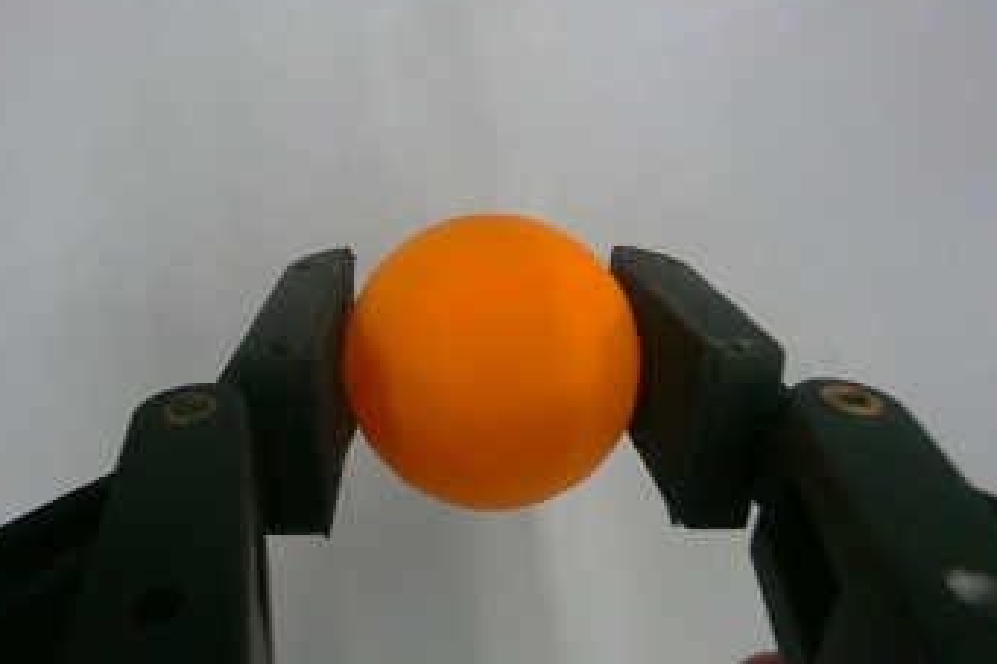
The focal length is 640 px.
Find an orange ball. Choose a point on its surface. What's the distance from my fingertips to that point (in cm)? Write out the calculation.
Where the fingertips would meet: pixel (487, 349), depth ≈ 11.2 cm
Orange ball: pixel (492, 349), depth ≈ 8.6 cm
Forward = object depth - fingertip depth = 8.6 - 11.2 = -2.6 cm
Right of the fingertips ≈ -0.1 cm
Down from the fingertips ≈ -0.2 cm
Total distance = sqrt(forward^2 + right^2 + down^2) = sqrt((-2.6)^2 + (-0.1)^2 + (-0.2)^2) = 2.6 cm
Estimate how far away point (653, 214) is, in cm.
17.3
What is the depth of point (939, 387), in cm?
16.4
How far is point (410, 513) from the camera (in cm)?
17.2
